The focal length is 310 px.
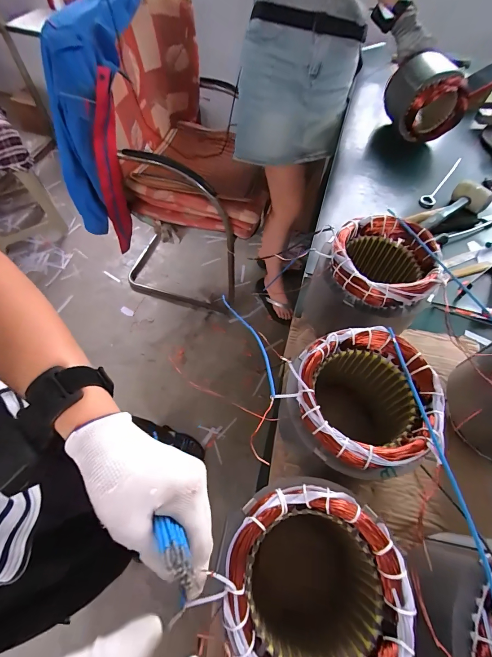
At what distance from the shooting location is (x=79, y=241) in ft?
5.454

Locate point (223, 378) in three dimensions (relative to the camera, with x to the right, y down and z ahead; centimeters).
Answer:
(-9.6, 21.2, 132.5)

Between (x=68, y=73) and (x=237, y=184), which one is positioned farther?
(x=237, y=184)

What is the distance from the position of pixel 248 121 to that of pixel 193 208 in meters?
0.393

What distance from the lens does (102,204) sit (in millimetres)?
1100

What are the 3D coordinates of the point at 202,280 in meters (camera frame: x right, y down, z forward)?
(-0.217, -0.239, 1.564)

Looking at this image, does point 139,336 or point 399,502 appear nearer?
point 399,502

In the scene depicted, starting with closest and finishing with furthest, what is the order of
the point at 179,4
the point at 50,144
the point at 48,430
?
the point at 48,430, the point at 179,4, the point at 50,144

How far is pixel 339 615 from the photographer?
328 millimetres

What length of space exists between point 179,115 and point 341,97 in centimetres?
62.8

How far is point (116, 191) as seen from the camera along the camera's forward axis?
1005mm

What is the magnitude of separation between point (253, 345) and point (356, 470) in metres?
1.081

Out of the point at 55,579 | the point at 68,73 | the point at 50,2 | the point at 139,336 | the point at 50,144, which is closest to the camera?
the point at 55,579

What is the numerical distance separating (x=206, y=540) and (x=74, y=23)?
112.5 cm

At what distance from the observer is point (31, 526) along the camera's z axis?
0.312 m

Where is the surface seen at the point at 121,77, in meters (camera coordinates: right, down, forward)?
(-0.352, -0.710, 0.886)

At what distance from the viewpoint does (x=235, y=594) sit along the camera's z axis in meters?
0.226

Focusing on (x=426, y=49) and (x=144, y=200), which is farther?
(x=144, y=200)

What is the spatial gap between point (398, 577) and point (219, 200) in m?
0.997

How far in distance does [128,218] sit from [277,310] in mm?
727

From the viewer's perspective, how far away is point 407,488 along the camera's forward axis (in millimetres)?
404

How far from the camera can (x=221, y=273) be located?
155.6 centimetres

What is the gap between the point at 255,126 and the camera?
3.621ft
